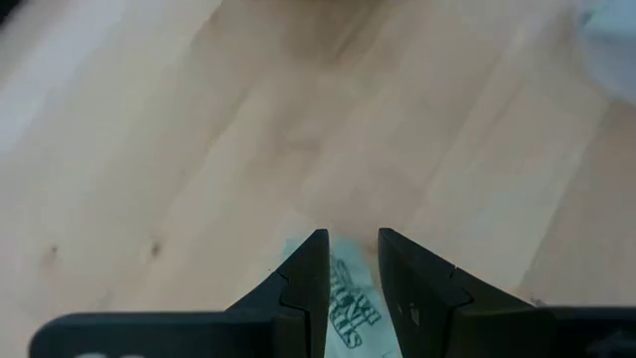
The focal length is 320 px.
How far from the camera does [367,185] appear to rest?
0.136m

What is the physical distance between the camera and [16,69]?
0.177 metres

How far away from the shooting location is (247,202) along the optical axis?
0.462 feet

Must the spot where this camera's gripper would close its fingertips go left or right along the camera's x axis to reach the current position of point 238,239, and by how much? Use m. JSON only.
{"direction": "left", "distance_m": 0.045}

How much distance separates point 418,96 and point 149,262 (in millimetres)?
139

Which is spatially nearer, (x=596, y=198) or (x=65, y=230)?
(x=596, y=198)

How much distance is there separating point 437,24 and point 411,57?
0.073 feet

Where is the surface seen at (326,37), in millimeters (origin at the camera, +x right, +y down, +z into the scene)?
(3, -72, 158)

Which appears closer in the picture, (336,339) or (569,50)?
(336,339)

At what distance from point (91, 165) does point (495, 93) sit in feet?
0.628

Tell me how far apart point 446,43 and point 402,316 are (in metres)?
0.127

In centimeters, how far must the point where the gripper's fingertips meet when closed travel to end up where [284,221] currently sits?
3.7

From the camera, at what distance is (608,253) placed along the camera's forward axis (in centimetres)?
11.9

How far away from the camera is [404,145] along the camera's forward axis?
0.456 ft

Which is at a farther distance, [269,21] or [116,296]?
[269,21]

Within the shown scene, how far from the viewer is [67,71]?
0.173 meters

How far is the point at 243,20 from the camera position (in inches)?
6.59

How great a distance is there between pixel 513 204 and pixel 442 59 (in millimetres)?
72

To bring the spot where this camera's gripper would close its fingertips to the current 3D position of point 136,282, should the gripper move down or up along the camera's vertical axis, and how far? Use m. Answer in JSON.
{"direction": "down", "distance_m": 0.024}

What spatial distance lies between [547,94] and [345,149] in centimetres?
9.0

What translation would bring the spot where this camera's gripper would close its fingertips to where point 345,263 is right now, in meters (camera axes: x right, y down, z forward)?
(0.000, 0.013, 0.019)

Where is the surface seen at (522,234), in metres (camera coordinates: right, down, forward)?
(0.078, 0.020, 0.124)

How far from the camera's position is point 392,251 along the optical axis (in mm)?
88

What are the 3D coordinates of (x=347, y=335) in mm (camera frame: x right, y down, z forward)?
(10, 58, 120)

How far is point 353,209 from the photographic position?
135 millimetres
